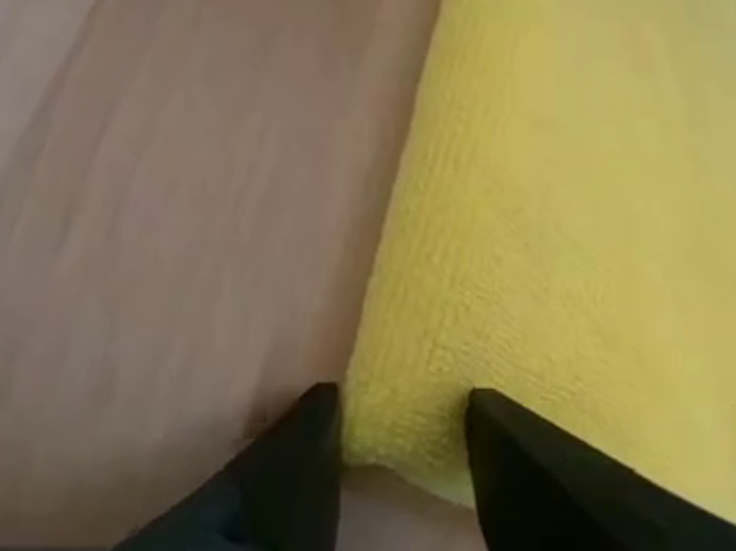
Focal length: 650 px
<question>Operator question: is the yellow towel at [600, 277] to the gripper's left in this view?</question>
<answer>Nope.</answer>
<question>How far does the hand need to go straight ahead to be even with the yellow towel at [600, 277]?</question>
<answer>Approx. 0.035 m.</answer>
